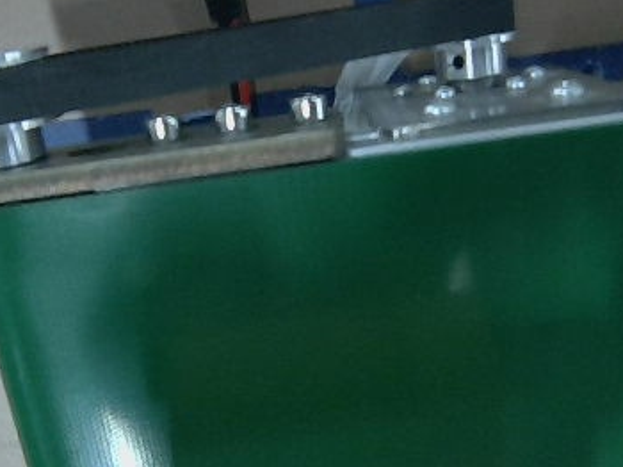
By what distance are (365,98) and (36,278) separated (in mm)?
80

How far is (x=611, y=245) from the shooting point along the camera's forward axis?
0.163 meters

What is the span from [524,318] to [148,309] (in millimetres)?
76

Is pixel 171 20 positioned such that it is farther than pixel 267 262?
Yes

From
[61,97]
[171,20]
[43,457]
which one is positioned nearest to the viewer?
[61,97]

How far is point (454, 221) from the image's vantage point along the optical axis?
16.0cm

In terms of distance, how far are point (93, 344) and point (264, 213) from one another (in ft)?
0.147

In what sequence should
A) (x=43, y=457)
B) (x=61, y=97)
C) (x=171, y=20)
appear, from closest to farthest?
1. (x=61, y=97)
2. (x=43, y=457)
3. (x=171, y=20)

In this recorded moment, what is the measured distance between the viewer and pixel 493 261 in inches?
6.43

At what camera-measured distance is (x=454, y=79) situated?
0.180 metres

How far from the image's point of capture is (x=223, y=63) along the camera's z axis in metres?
0.161

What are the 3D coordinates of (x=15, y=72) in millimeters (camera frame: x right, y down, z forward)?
(-54, -30, 151)

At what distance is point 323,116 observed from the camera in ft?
0.528

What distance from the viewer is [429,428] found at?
0.571 feet

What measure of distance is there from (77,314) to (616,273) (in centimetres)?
10.8

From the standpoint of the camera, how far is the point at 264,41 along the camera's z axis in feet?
0.536

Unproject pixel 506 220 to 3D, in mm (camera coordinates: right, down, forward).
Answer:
(37, -2, 161)

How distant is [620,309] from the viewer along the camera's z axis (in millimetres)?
168

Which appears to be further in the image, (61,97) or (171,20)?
(171,20)

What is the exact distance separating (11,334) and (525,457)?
11.1cm

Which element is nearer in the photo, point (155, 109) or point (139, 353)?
point (139, 353)

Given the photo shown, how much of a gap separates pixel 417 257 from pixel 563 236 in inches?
1.12

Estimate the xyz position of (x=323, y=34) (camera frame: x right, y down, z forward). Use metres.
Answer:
(0.002, -0.039, 0.167)
